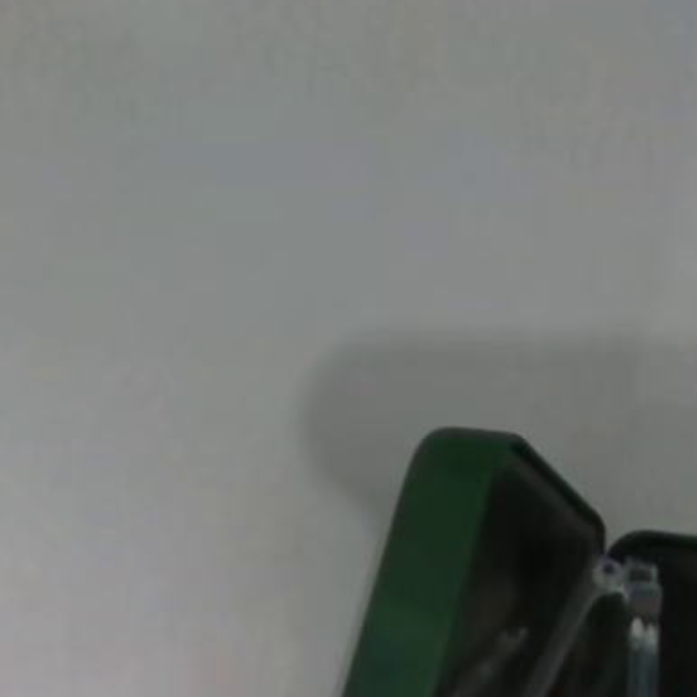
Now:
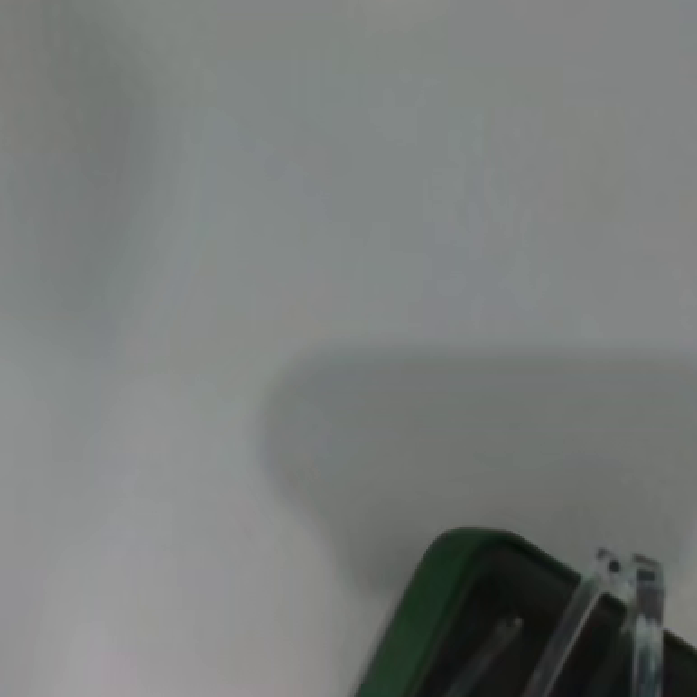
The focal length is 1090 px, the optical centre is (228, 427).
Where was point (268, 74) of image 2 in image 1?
[33, 29]
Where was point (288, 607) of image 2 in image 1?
[151, 535]
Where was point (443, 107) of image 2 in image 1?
[216, 27]
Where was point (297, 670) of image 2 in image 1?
[171, 593]
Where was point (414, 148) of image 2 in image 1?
[194, 72]
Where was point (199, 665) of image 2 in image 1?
[72, 606]
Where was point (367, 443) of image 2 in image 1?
[202, 364]
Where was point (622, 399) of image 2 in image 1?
[451, 275]
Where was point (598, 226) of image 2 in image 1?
[395, 112]
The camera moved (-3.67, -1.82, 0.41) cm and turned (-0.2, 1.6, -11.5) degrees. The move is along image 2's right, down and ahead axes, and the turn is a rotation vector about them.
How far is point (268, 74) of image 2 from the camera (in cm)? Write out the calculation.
Match in image 1: (33, 29)
Lens distortion: small
Corrected for the turn = (33, 29) rotated by (0.2, -1.6, 11.5) degrees = (86, -11)
Disparity in x = 86 - 268 = -182 px
Pixels from centre = 86 - 228 = -142 px
Depth = (focal length · move right - pixels from centre · move ahead) / disparity = (1090 · (-3.67) - (-142) · 0.41) / (-182) = (-4000.3 - (-58.22)) / (-182) = -3942.08 / (-182) = 21.7 cm
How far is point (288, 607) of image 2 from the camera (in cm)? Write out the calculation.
Match in image 1: (151, 535)
Lens distortion: small
Corrected for the turn = (151, 535) rotated by (0.2, -1.6, 11.5) degrees = (101, 511)
Disparity in x = 101 - 288 = -187 px
Pixels from centre = 101 - 228 = -127 px
Depth = (focal length · move right - pixels from centre · move ahead) / disparity = (1090 · (-3.67) - (-127) · 0.41) / (-187) = (-4000.3 - (-52.07)) / (-187) = -3948.23 / (-187) = 21.1 cm
